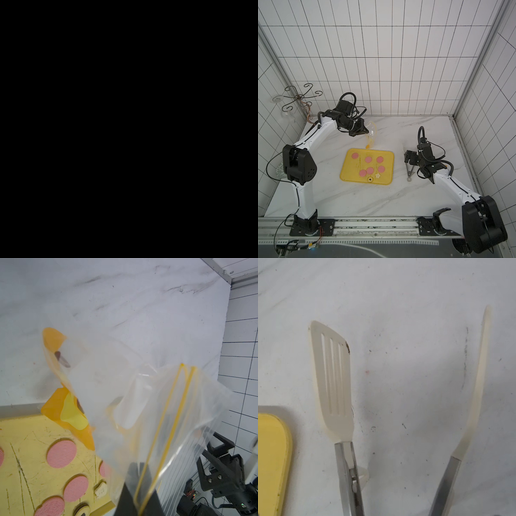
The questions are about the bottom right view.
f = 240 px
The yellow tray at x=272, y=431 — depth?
around 23.1 centimeters

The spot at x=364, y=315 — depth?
around 25.6 centimeters

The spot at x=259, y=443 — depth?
around 23.1 centimeters

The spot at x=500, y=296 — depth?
around 22.6 centimeters

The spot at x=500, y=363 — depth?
around 20.5 centimeters

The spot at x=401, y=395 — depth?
around 21.6 centimeters

